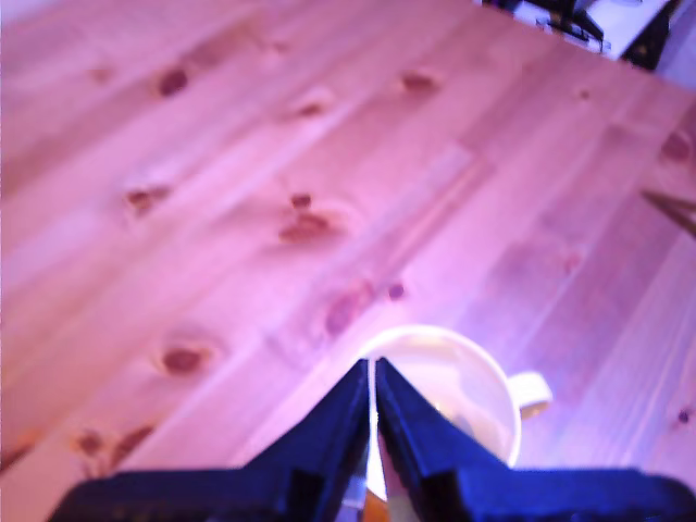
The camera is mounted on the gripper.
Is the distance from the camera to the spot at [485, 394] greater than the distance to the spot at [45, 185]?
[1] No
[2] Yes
[1]
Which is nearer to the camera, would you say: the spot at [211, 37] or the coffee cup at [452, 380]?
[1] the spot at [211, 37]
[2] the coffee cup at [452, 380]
[2]
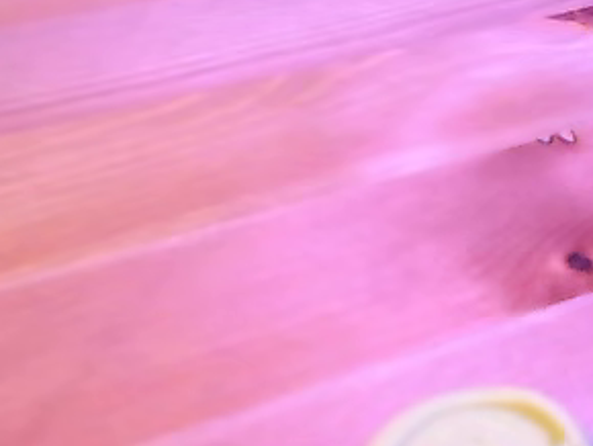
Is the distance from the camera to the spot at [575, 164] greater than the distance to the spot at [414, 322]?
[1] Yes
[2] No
[1]
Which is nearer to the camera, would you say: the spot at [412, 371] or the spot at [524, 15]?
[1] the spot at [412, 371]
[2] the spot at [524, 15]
[1]
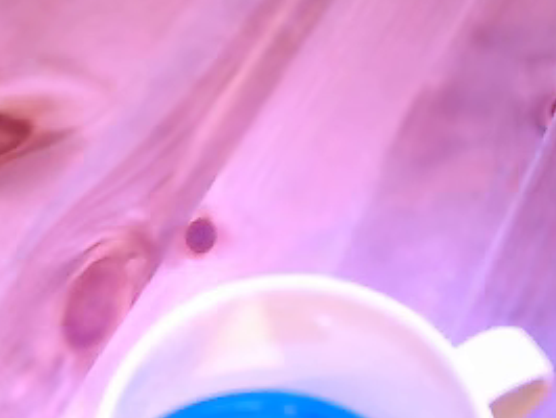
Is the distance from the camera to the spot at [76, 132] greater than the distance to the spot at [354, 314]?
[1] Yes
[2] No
[1]
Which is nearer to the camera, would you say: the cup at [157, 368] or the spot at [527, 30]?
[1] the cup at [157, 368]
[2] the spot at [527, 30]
[1]
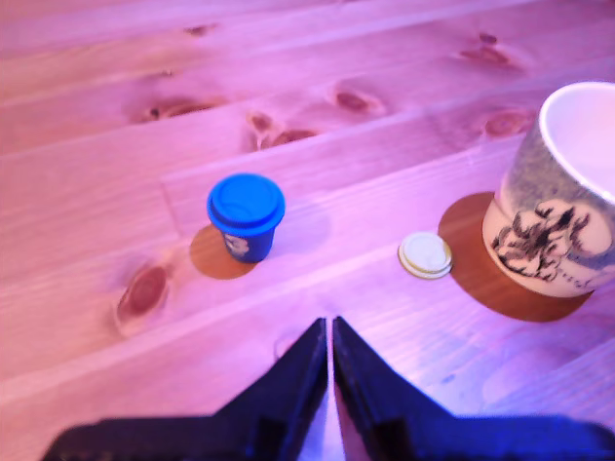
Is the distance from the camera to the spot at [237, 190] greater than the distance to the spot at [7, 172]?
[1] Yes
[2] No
[2]
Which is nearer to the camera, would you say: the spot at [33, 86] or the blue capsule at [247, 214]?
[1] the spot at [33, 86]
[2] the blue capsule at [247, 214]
[2]
